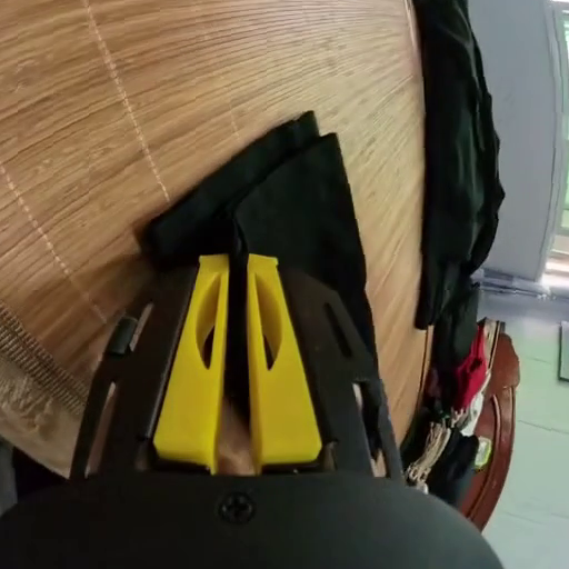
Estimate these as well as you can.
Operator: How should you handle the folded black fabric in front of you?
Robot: Pinch firmly and lift slowly, keeping the folds
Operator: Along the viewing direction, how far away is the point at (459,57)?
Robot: Approximately 56.9 cm.
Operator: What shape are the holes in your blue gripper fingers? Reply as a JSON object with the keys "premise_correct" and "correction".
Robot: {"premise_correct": false, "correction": "The gripper fingers are yellow, not blue; their holes are elongated with pointed ends."}
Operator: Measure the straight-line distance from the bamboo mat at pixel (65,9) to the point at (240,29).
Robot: Approximately 12.6 cm.
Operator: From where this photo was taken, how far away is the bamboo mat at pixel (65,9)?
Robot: Approximately 8.3 cm.
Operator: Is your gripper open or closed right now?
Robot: Nearly closed, with a narrow gap
